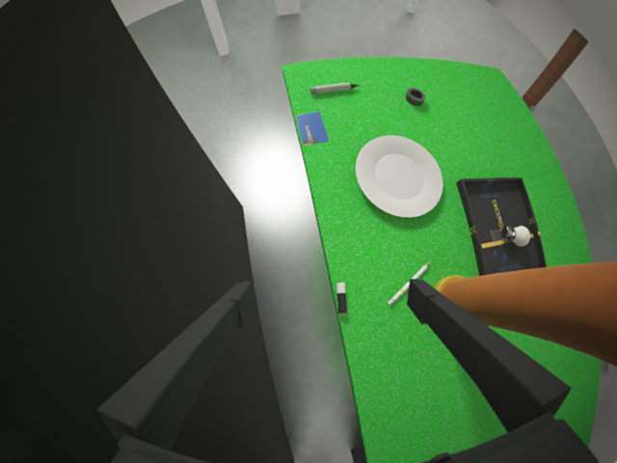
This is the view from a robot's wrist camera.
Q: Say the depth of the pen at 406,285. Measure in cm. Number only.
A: 39.6
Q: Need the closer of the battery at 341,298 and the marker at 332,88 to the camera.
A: battery
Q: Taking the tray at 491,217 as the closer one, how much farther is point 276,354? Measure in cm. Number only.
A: 75.9
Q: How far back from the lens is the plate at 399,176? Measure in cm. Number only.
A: 45.6
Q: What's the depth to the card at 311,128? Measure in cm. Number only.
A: 49.4
